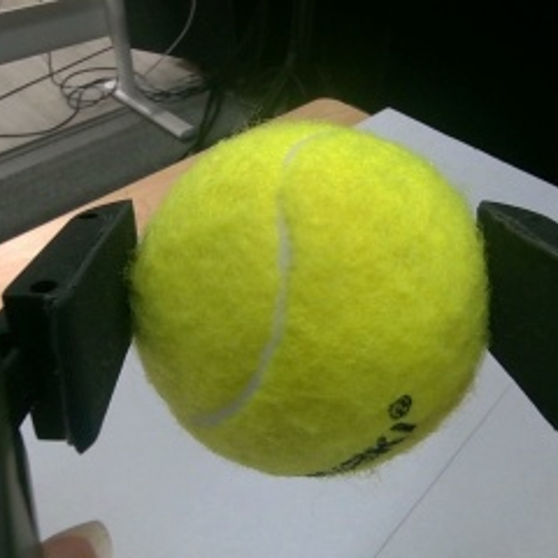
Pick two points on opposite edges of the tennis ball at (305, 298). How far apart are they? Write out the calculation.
True span ≈ 6.8 cm
Opposite edges: (131, 298), (487, 298)
Span in the image = 487 − 131 = 356 px
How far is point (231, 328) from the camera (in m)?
0.084
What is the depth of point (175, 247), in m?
0.091
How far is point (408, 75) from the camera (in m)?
1.411
